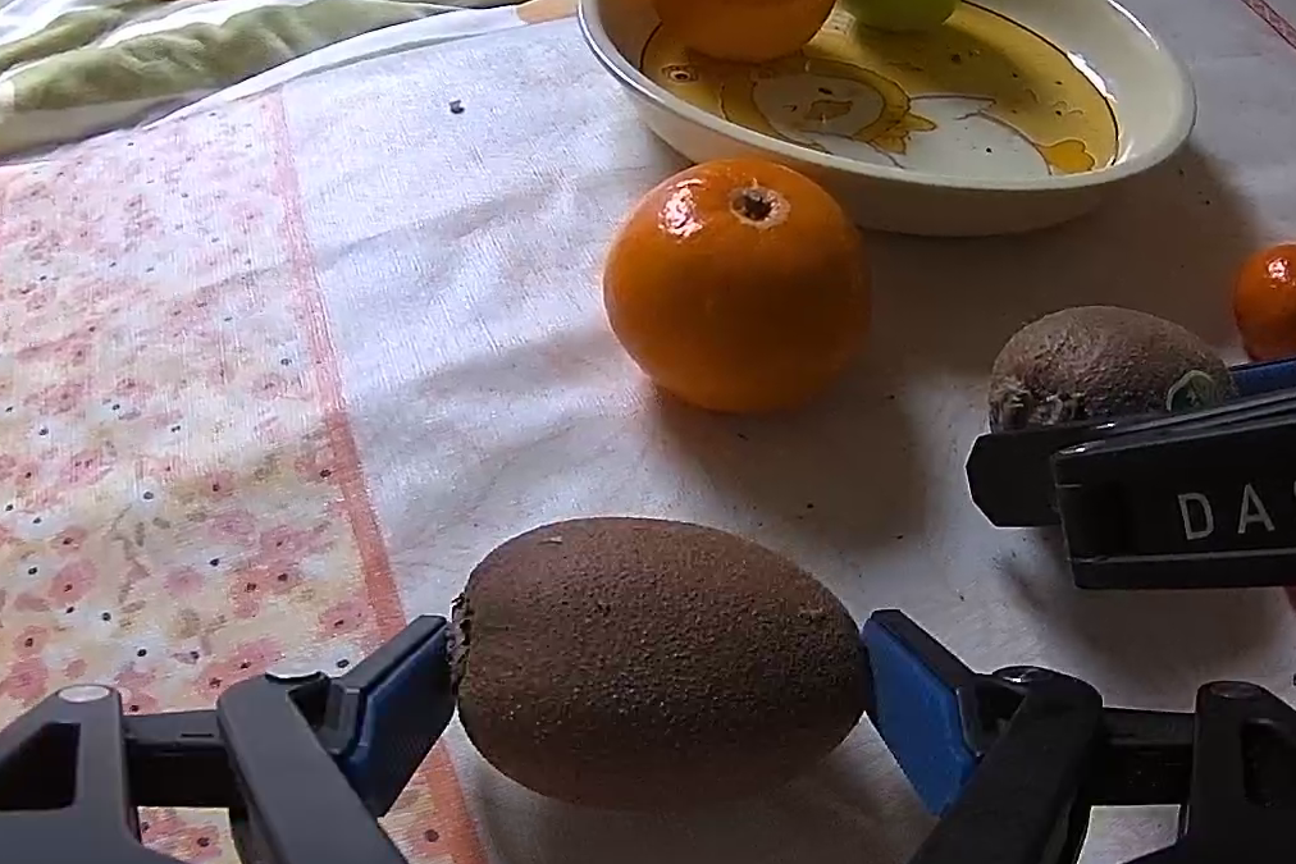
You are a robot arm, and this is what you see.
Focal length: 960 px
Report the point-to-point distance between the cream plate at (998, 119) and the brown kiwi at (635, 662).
about 24.0 cm
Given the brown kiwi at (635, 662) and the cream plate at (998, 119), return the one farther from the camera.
the cream plate
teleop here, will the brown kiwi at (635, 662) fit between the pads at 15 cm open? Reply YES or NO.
YES
